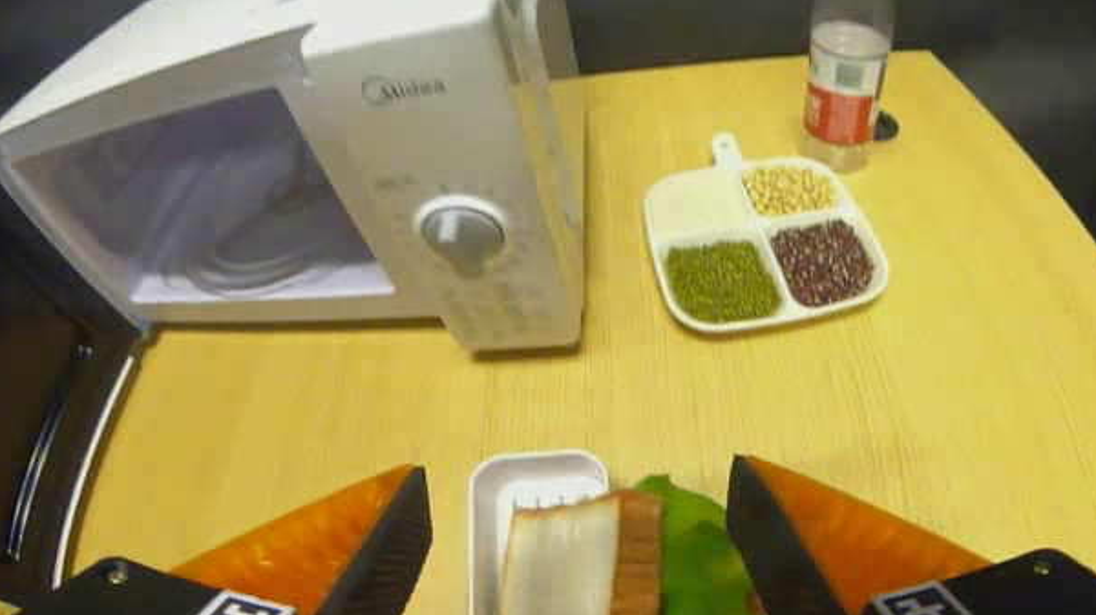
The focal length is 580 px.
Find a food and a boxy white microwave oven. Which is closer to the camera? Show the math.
Food: pixel (716, 274), depth ~ 37.3 cm
Boxy white microwave oven: pixel (311, 198), depth ~ 45.1 cm
Depths: 37.3 < 45.1
Closer to the camera: food
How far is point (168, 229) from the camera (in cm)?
44.7
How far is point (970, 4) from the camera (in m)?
0.528
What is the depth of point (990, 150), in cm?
42.9
